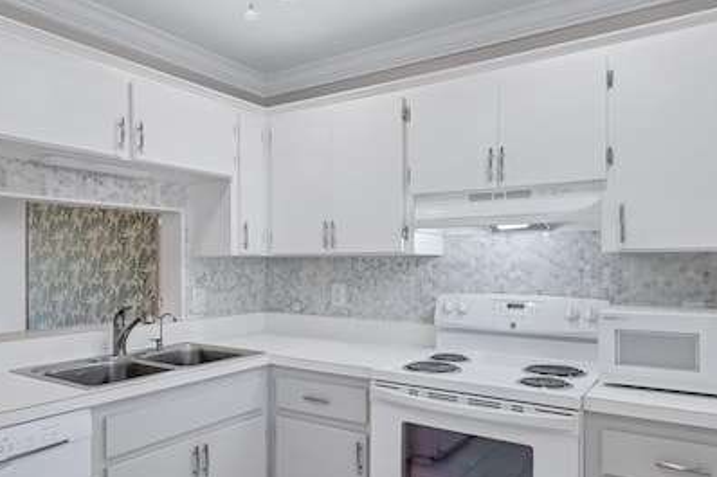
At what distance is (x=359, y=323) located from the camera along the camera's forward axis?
306 centimetres

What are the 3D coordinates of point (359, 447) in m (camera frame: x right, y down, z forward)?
(0.00, 0.89, 2.28)

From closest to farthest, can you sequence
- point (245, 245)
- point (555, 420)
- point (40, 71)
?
1. point (555, 420)
2. point (40, 71)
3. point (245, 245)

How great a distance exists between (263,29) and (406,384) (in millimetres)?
1848

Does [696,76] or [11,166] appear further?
[11,166]

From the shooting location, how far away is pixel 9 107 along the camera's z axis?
2.00 m

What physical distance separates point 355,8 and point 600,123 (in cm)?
120

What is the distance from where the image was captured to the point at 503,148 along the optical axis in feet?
7.66

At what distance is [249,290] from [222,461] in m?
1.25

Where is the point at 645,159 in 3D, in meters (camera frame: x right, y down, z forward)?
(1.06, -0.29, 2.03)

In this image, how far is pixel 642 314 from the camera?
190 centimetres

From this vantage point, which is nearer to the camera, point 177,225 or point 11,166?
point 11,166

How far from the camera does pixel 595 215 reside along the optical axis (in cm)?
212

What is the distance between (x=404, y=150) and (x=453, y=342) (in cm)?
96

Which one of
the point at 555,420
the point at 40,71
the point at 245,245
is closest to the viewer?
the point at 555,420

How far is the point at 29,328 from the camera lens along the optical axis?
9.27 ft

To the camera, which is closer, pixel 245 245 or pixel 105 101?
pixel 105 101

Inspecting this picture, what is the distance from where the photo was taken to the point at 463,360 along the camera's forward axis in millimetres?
2453

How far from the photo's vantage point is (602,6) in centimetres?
241

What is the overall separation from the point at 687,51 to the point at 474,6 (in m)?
0.94

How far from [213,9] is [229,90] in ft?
2.55

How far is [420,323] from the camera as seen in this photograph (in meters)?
2.86

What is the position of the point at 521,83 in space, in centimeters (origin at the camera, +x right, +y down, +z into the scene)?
(68, -64, 231)
